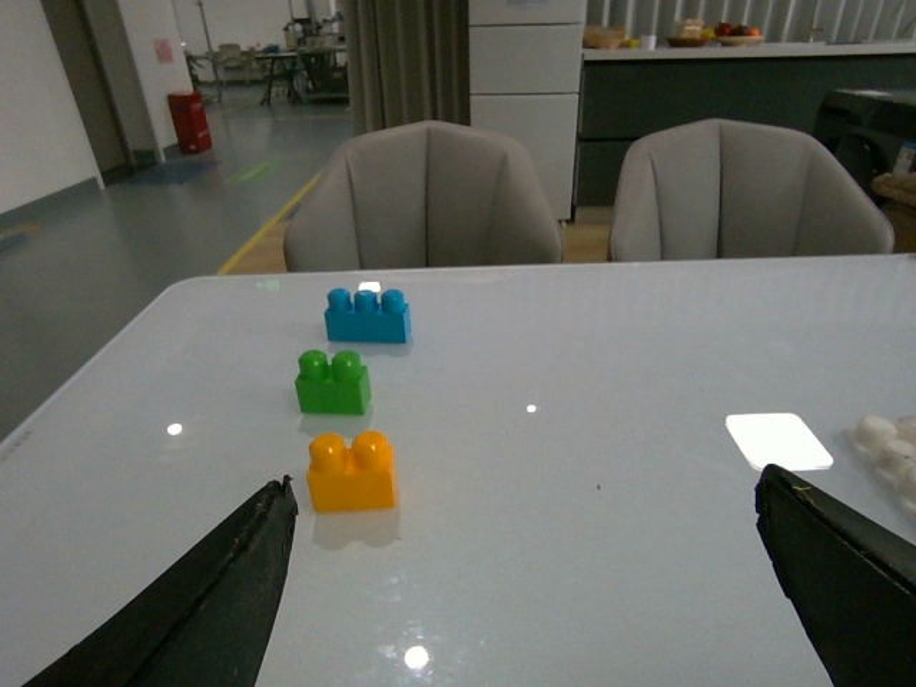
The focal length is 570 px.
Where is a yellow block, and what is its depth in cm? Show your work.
Location: (351, 477)
Edges: (308, 475), (393, 469)
Apparent span = √((393 - 308)² + (475 - 469)²) = 85 px
Physical span ≈ 6.4 cm
Depth = focal length × physical span / apparent span = 570 × 6.4 / 85 = 42.9 cm
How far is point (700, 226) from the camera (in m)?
1.04
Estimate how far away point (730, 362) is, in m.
0.62
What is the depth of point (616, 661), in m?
0.34
